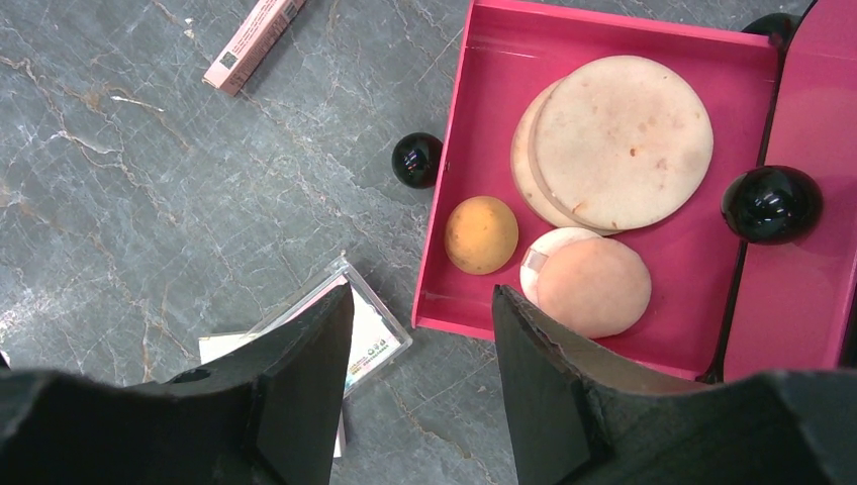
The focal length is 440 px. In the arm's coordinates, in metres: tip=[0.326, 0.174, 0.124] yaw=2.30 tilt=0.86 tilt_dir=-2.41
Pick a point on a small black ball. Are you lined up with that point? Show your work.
Small black ball: pixel (772, 197)
Going straight down, the gripper lands at: (423, 274)
Gap right in the picture ≈ 0.128 m
Gap up in the picture ≈ 0.033 m
Picture right, in the arm's axes = (cos(yaw), sin(yaw)) = (cos(2.30), sin(2.30)) = (-0.666, 0.746)
Picture up, in the arm's axes = (-sin(yaw), cos(yaw)) = (-0.746, -0.666)
Move = gap right * picture right + gap up * picture up = 0.128 * (-0.666, 0.746) + 0.033 * (-0.746, -0.666) = (-0.110, 0.074) m
Target = tip + move = (0.326, 0.174) + (-0.110, 0.074) = (0.216, 0.248) m
Distance to move = sqrt((-0.110)^2 + 0.074^2) = 0.133 m
Lined up (within 0.02 m)? 0.133 >= 0.02, so no
